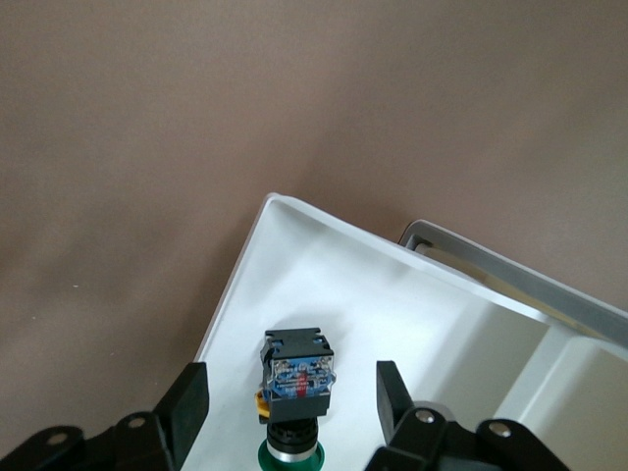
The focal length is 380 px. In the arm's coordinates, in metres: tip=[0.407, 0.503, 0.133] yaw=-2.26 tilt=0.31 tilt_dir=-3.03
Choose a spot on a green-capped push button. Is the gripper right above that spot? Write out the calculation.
Green-capped push button: pixel (295, 388)
Spot straight below the gripper: (273, 311)
Offset right in the image ≈ 0.006 m
Offset up in the image ≈ -0.029 m
Image right, in the arm's axes = (cos(yaw), sin(yaw)) = (cos(-2.26), sin(-2.26)) = (-0.636, -0.772)
Image up, in the arm's axes = (-sin(yaw), cos(yaw)) = (0.772, -0.636)
Move = offset right × image right + offset up × image up = 0.006 × (-0.636, -0.772) + (-0.029) × (0.772, -0.636) = (-0.026, 0.014) m
Goal = tip + move = (0.407, 0.503) + (-0.026, 0.014) = (0.381, 0.517) m
Length of the move = √((-0.026)² + 0.014²) = 0.030 m
Lined up (within 0.02 m)? 0.030 ≥ 0.02, so no
